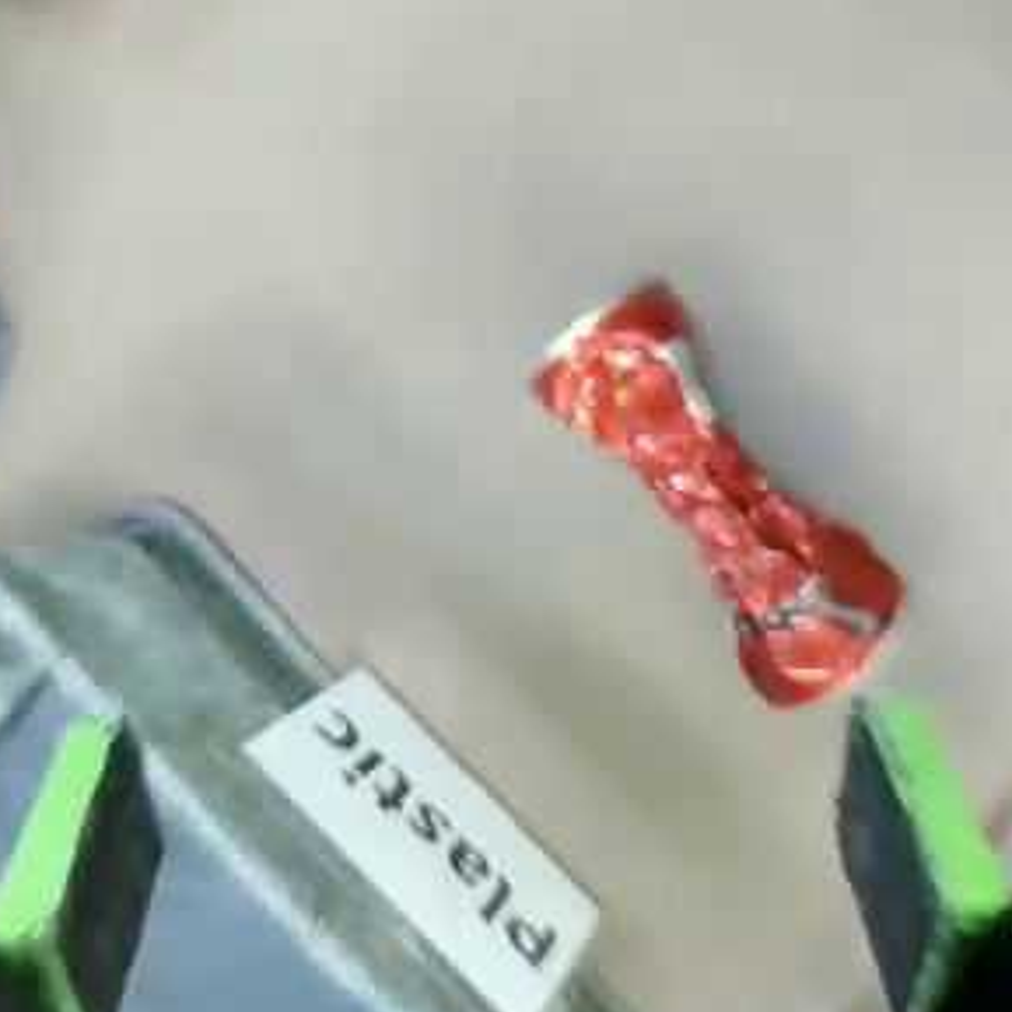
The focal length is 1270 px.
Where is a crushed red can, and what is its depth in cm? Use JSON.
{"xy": [814, 597], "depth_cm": 32.9}
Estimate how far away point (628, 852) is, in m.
0.377
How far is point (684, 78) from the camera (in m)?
0.393
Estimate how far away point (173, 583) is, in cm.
37.2
